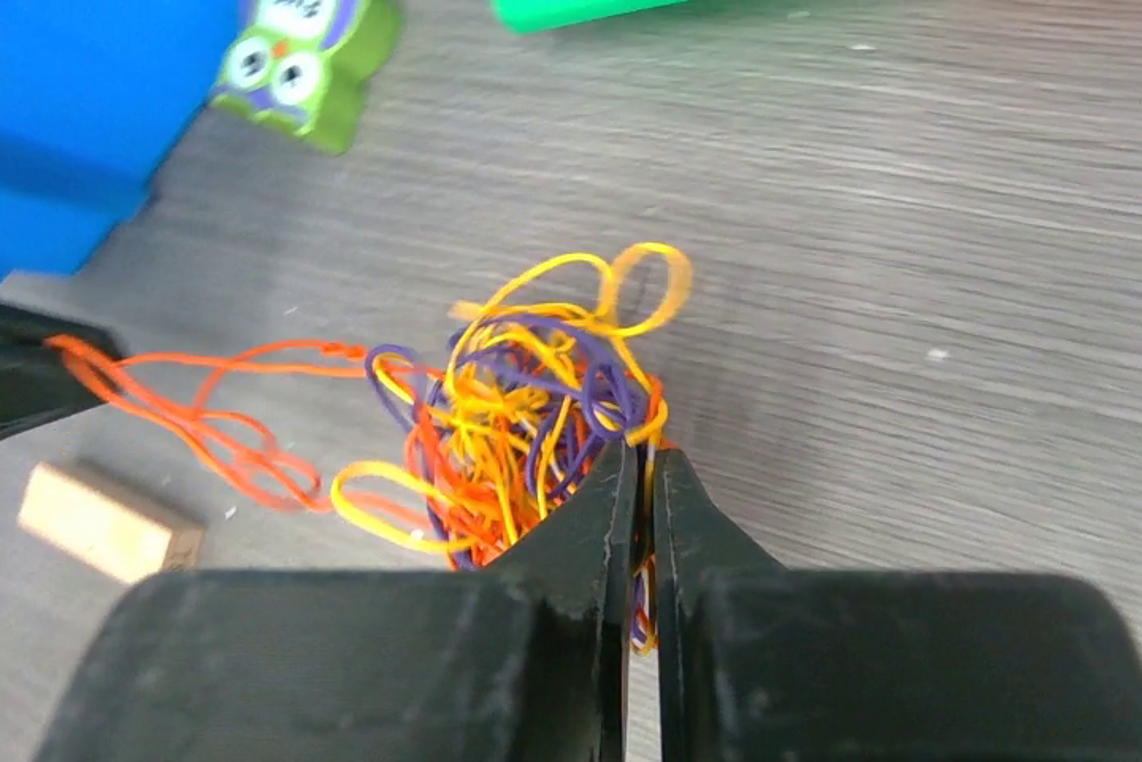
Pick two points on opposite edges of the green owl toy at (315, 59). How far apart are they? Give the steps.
True size ≈ 4.6 cm
Edges: (241, 33), (368, 79)
Size in the image = √((368 − 241)² + (79 − 33)²) = 135 px
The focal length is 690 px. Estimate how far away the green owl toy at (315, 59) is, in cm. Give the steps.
Distance from the camera = focal length × true size / size in the image = 690 × 4.6 / 135 = 23.5 cm
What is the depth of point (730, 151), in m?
0.205
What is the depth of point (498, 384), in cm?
17.2
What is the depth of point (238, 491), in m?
0.252
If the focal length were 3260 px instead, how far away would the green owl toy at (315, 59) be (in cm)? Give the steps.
Distance from the camera = focal length × true size / size in the image = 3260 × 4.6 / 135 = 111.1 cm
